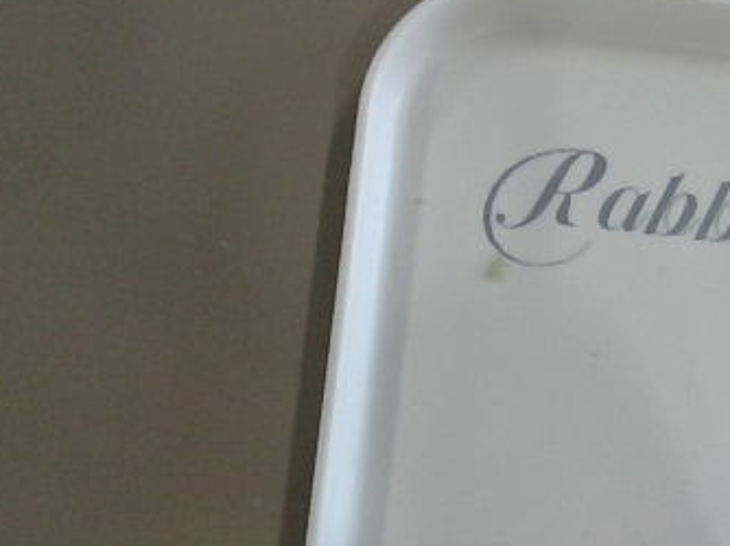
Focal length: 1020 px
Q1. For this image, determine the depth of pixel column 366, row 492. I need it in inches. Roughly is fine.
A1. The camera sees pixel column 366, row 492 at a depth of 9in.

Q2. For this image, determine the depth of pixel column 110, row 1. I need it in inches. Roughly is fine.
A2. The camera sees pixel column 110, row 1 at a depth of 9in.

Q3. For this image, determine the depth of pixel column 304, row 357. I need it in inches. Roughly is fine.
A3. The camera sees pixel column 304, row 357 at a depth of 9in.

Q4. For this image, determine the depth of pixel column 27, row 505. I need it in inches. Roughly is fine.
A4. The camera sees pixel column 27, row 505 at a depth of 9in.

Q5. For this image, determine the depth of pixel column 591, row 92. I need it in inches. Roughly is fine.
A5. The camera sees pixel column 591, row 92 at a depth of 9in.

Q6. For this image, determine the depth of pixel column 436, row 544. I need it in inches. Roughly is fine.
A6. The camera sees pixel column 436, row 544 at a depth of 8in.

